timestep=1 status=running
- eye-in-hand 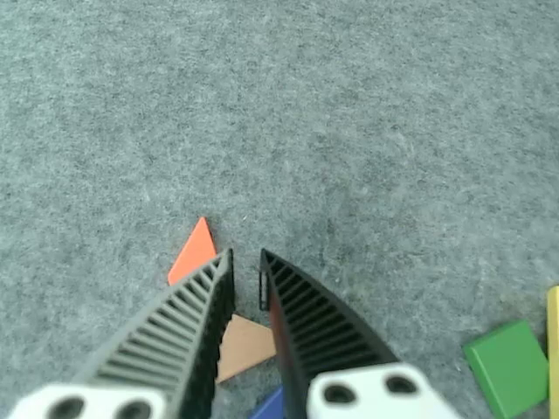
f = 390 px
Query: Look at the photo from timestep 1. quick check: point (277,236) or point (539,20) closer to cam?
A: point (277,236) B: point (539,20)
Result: A
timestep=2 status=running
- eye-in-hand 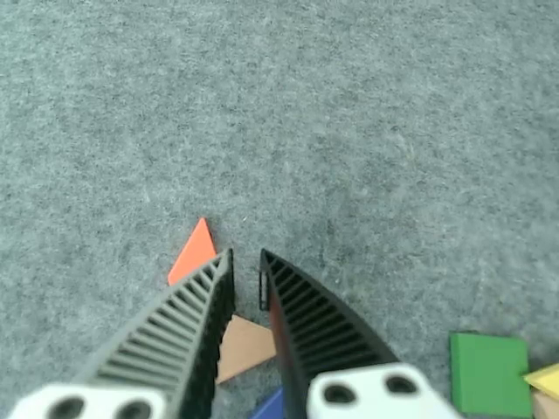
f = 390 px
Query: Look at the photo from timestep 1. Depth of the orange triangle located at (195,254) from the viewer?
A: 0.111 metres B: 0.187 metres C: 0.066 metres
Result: B
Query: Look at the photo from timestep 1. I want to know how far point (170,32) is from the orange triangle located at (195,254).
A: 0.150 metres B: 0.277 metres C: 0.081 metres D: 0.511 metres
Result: A
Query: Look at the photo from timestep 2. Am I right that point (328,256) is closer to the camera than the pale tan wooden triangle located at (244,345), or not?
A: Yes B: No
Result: B
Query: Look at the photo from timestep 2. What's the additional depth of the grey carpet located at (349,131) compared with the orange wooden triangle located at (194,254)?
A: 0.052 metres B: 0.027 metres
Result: A
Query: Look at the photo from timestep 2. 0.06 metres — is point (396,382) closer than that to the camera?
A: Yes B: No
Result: B
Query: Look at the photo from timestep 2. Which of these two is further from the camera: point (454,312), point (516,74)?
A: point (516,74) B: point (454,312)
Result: A
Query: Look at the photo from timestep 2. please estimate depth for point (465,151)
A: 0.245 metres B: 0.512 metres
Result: A
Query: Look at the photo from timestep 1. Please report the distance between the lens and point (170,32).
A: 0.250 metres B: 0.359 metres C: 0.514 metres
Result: A
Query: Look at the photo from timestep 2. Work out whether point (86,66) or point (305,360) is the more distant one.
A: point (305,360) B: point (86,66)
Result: B
